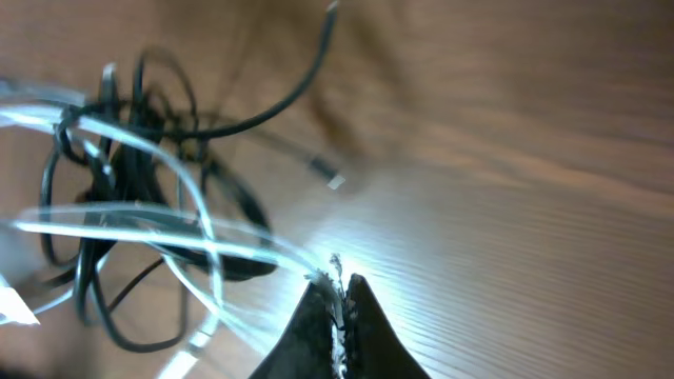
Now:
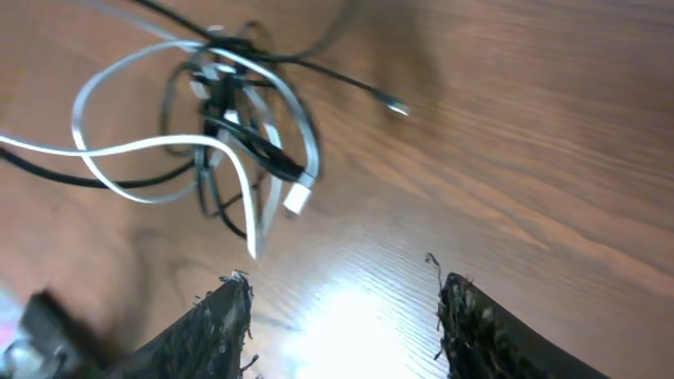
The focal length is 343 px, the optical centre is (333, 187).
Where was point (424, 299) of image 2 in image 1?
[401, 268]
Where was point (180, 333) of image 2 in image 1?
on the gripper
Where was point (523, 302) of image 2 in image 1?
[507, 250]
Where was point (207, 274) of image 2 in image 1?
[151, 289]
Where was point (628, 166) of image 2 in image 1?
[599, 78]
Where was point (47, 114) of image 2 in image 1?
out of view
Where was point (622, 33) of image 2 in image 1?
out of view
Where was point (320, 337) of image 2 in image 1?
hidden
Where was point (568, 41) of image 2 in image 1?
out of view
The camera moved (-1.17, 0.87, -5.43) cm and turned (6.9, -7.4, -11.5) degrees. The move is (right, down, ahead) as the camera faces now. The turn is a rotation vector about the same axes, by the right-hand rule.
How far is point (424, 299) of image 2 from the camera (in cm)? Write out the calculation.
In image 1: (401, 268)
Lens distortion: small
With the camera's turn undone = (401, 268) rotated by (-6.9, 7.4, 11.5) degrees = (429, 334)
Parallax in y = 334 - 299 = 35 px
Pixels from centre = 334 - 187 = 147 px
Depth = (focal length × move down - pixels from centre × move ahead) / parallax = (343 × 0.87 - 147 × (-5.43)) / 35 = (298.41 - (-798.21)) / 35 = 1096.62 / 35 = 31.3 cm
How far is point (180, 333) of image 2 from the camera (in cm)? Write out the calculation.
In image 1: it moves with the camera, so can't triangulate
Depth by eye ≈ 6.5 cm
